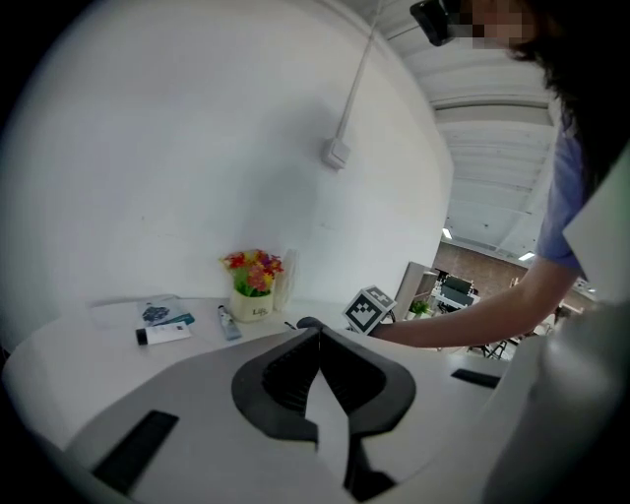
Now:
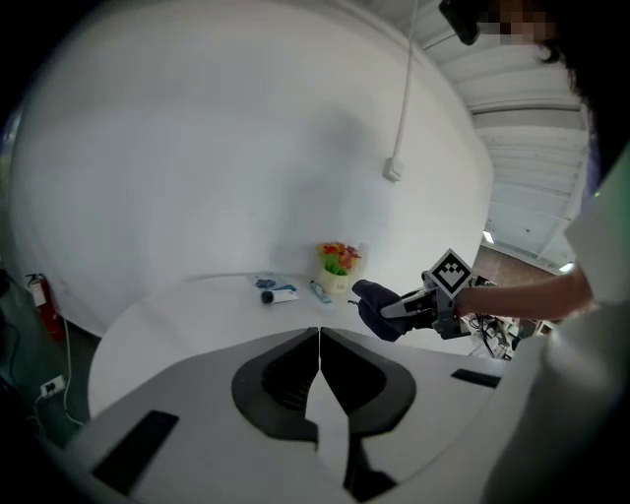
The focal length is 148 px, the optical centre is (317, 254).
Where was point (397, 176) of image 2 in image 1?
[340, 162]
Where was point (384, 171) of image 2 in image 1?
[322, 156]
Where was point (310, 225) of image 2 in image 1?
[214, 230]
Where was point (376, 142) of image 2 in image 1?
[312, 119]
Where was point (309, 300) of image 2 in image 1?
[209, 336]
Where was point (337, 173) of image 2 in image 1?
[251, 157]
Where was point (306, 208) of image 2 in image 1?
[206, 205]
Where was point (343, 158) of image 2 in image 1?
[261, 137]
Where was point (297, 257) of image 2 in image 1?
[202, 273]
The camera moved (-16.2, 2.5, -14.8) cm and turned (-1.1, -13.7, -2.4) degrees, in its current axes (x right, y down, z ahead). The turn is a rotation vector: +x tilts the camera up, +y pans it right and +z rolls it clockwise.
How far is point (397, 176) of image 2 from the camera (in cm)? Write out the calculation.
In image 1: (340, 162)
Lens distortion: too large to triangulate
Estimated depth ≈ 58.4 cm
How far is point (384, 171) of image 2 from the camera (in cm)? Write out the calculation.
In image 1: (322, 156)
Lens distortion: too large to triangulate
Estimated depth ≈ 58.9 cm
